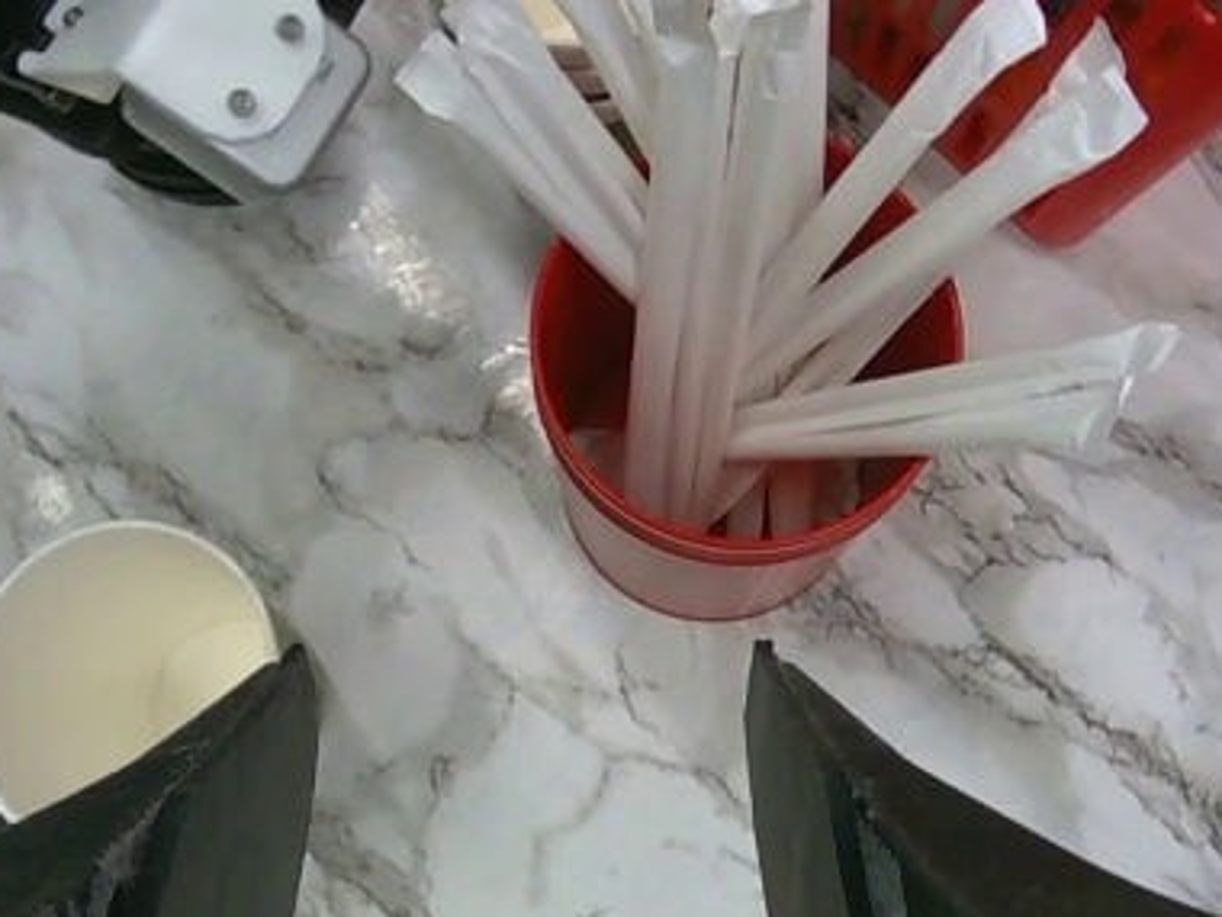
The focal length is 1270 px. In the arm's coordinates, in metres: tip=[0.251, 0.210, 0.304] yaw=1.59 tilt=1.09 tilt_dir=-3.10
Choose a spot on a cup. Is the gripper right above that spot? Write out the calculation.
Cup: at (133, 625)
Spot straight below the gripper: (601, 766)
Error right in the picture ~ -0.146 m
Error up in the picture ~ 0.044 m
Picture right, in the arm's axes = (cos(yaw), sin(yaw)) = (cos(1.59), sin(1.59)) = (-0.019, 1.000)
Picture up, in the arm's axes = (-sin(yaw), cos(yaw)) = (-1.000, -0.019)
Move = error right * picture right + error up * picture up = -0.146 * (-0.019, 1.000) + 0.044 * (-1.000, -0.019) = (-0.041, -0.147) m
Goal = tip + move = (0.251, 0.210) + (-0.041, -0.147) = (0.210, 0.063) m
Distance to move = sqrt((-0.041)**2 + (-0.147)**2) = 0.153 m
Lined up (within 0.02 m)? 0.153 >= 0.02, so no
